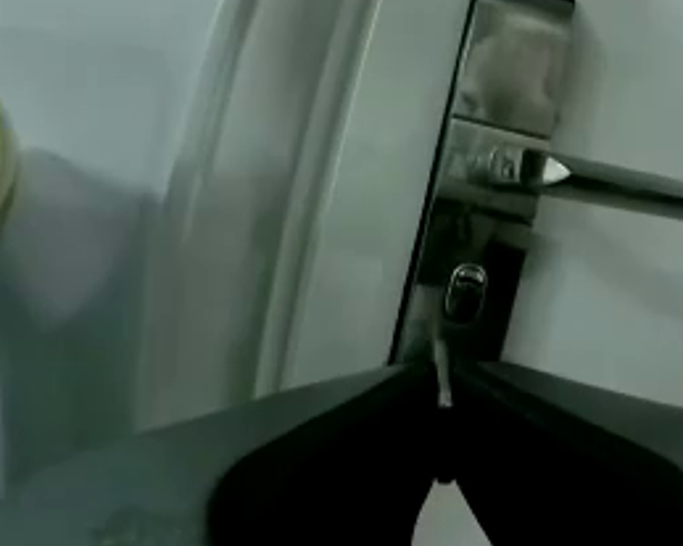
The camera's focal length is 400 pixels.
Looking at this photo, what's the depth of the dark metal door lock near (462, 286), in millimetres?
227 millimetres.
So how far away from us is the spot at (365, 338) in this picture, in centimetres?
25.3 centimetres.
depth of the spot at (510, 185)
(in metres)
0.208 metres.
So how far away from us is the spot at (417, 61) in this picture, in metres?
0.211 metres.
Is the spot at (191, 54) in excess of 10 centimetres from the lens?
Yes.
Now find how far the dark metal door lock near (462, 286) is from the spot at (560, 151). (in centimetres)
10.4 centimetres.
